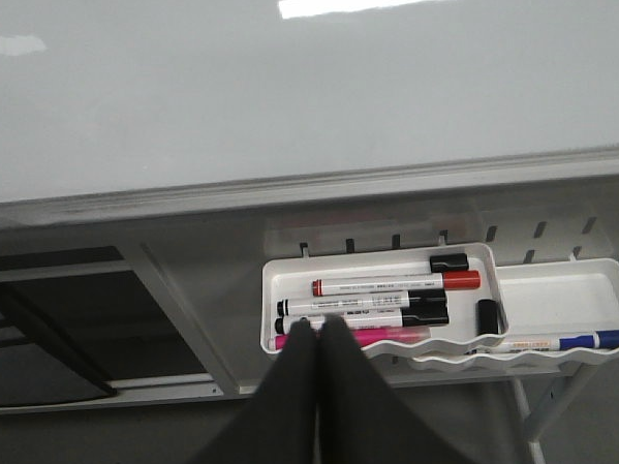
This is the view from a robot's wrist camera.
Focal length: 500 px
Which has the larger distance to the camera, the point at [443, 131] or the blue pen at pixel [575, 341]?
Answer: blue pen at pixel [575, 341]
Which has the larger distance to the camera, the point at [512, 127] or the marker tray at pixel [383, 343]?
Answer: marker tray at pixel [383, 343]
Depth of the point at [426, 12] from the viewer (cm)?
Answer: 27.6
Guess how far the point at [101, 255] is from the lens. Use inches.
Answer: 17.1
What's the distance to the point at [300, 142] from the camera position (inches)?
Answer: 12.2
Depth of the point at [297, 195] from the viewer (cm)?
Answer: 31.9
